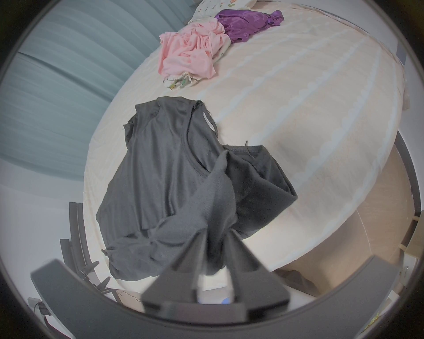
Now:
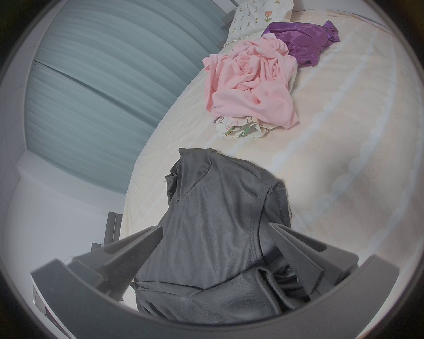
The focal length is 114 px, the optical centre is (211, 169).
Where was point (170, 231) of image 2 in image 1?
[128, 167]
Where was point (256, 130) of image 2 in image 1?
[189, 81]
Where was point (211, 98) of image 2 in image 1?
[162, 63]
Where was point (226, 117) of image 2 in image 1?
[171, 76]
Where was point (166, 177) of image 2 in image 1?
[124, 125]
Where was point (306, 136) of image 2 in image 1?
[219, 80]
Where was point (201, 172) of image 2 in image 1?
[152, 114]
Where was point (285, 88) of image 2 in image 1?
[205, 52]
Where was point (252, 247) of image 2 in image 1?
[182, 143]
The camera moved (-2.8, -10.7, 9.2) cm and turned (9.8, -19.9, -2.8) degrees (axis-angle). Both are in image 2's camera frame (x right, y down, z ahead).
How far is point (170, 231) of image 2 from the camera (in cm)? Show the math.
In image 1: (128, 167)
Lens distortion: too large to triangulate
Depth: about 24.0 cm
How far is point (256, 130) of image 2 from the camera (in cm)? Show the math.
In image 1: (189, 81)
Lens distortion: too large to triangulate
Depth: about 17.1 cm
